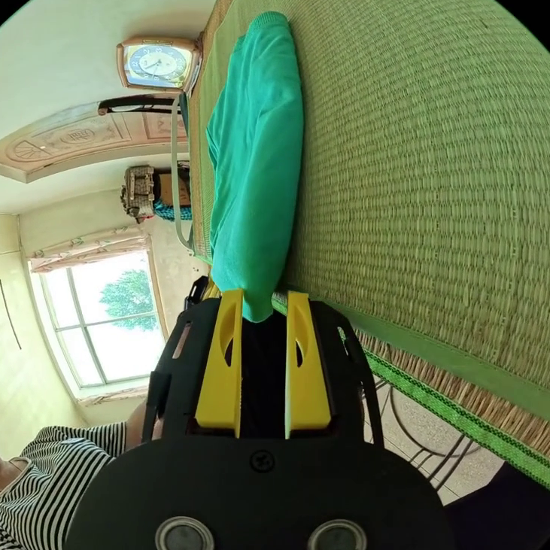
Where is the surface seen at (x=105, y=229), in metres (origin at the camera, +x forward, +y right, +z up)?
(2.294, -2.287, 0.691)

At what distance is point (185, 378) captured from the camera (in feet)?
0.22

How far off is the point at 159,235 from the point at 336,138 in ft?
10.12

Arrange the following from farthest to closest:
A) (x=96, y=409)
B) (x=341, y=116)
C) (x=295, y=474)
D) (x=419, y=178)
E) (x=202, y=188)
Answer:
(x=96, y=409) → (x=202, y=188) → (x=341, y=116) → (x=419, y=178) → (x=295, y=474)

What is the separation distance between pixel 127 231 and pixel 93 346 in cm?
204.8

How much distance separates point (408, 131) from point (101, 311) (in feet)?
12.38

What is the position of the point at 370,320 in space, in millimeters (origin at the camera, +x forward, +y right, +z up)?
(136, 67, -31)

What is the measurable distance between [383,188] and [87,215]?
11.107 ft

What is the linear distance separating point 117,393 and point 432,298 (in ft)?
13.92

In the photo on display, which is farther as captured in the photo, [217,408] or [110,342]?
[110,342]

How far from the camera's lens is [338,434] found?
0.05 metres

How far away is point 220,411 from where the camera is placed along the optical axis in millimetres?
57

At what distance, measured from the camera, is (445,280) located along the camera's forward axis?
90mm

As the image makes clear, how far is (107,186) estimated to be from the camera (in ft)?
6.91

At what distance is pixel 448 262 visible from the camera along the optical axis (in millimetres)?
88

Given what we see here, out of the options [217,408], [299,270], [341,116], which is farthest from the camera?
[299,270]

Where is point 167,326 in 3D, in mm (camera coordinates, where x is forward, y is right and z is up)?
(2959, -1681, -772)

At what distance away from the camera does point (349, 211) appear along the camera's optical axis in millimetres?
146

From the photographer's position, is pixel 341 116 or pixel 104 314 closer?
pixel 341 116

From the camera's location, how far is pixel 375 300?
0.13 m

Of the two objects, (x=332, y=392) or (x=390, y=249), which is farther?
(x=390, y=249)

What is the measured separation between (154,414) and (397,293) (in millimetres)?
137

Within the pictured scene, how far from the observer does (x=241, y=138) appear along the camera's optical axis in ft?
0.95
